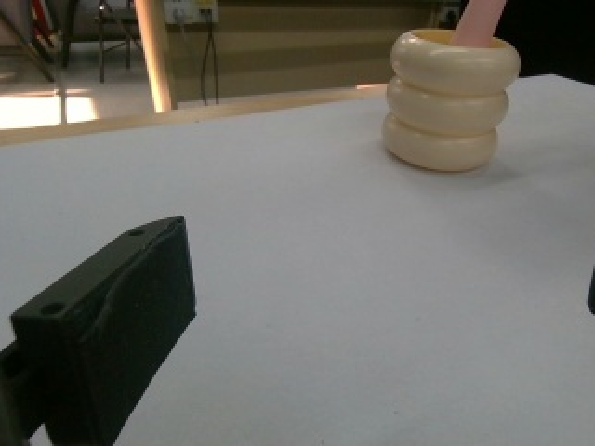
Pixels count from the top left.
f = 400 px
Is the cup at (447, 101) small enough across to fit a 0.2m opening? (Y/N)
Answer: Y
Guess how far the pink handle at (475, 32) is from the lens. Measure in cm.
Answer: Somewhere near 31.5cm.
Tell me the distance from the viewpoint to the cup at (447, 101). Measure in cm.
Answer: Looks like 30.7cm.
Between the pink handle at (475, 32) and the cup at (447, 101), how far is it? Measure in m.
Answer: They're about 0.063m apart.
